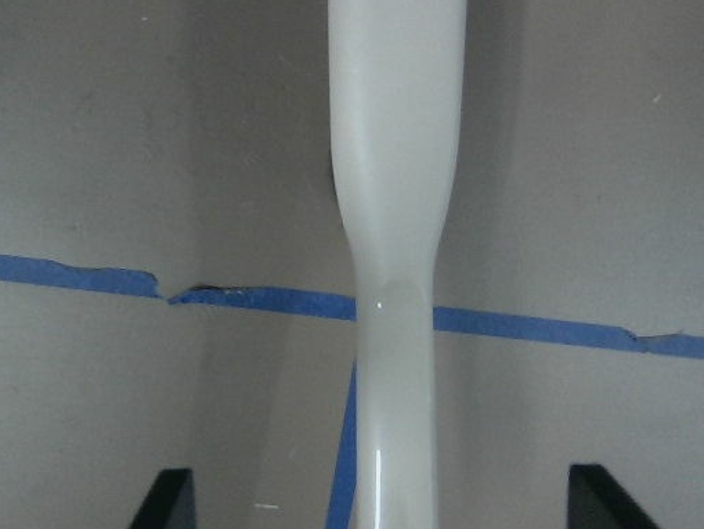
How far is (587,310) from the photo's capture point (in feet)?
0.85

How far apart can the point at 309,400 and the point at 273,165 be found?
0.10 m

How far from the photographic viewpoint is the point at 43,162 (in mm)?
225

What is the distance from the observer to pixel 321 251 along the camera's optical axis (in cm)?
24.3

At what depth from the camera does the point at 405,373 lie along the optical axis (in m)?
0.19

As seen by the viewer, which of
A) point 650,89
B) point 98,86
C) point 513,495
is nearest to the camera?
point 98,86

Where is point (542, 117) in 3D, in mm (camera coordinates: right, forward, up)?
(71, 239, 55)

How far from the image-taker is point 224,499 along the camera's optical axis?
0.27m

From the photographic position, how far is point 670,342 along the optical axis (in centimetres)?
26.8

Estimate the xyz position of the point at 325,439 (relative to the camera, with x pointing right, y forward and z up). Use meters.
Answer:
(-0.011, 0.263, -0.071)

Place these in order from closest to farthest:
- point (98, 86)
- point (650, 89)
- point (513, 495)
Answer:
point (98, 86), point (650, 89), point (513, 495)

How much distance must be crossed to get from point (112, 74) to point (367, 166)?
10.3cm

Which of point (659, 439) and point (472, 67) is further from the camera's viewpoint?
point (659, 439)

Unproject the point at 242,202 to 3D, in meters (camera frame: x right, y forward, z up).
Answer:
(-0.041, 0.236, 0.023)

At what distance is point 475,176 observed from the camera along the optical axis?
9.51 inches

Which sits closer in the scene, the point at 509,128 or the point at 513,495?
the point at 509,128

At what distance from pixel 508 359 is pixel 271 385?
0.10 metres

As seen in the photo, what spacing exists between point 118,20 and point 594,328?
215 mm

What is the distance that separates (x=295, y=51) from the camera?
22.4cm

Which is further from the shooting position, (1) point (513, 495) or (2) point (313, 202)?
(1) point (513, 495)

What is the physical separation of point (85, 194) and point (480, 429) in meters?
0.18

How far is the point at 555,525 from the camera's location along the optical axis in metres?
0.28
